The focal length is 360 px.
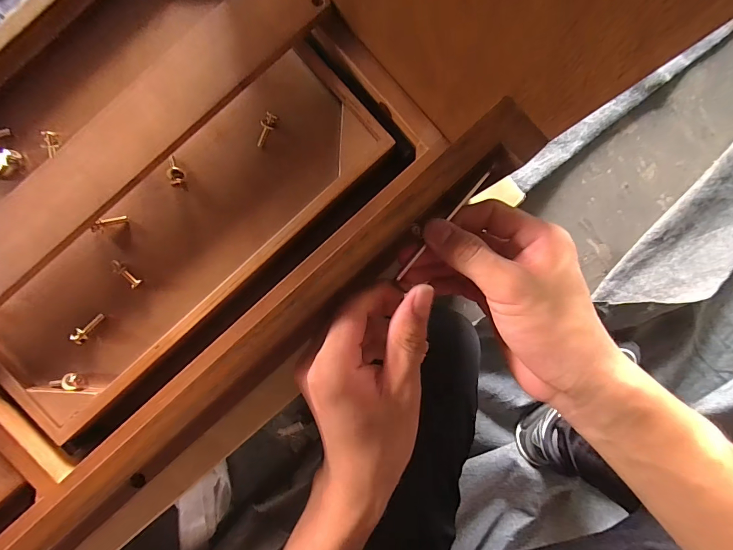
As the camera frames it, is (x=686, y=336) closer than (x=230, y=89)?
No

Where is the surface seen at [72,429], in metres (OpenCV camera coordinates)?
(-0.269, 0.141, 0.332)

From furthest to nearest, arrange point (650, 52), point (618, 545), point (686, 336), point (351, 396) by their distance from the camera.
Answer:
point (686, 336) → point (618, 545) → point (351, 396) → point (650, 52)

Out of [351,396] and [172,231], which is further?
[172,231]

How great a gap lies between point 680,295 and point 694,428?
64.6cm

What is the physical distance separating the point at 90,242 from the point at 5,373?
0.145 m

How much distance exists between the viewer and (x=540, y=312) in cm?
20.9

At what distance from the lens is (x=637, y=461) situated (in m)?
0.210

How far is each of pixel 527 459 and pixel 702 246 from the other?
1.785 ft

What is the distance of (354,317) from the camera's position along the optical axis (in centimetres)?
22.6

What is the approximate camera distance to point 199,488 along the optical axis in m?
0.689

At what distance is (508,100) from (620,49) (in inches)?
2.98

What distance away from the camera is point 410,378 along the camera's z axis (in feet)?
0.735

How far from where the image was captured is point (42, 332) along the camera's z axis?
352 millimetres

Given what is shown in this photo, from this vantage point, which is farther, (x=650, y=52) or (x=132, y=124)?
(x=132, y=124)

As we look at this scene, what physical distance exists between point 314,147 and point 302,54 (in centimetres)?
8.7

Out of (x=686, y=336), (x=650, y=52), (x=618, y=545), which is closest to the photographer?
(x=650, y=52)

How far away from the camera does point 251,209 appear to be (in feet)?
1.174

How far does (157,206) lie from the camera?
34.4 centimetres

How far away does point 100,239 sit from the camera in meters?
0.350

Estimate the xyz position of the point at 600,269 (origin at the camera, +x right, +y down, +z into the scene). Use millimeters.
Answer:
(477, -12, 736)

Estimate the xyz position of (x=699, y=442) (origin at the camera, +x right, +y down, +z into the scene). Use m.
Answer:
(0.179, 0.090, 0.195)

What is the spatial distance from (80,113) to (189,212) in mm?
144
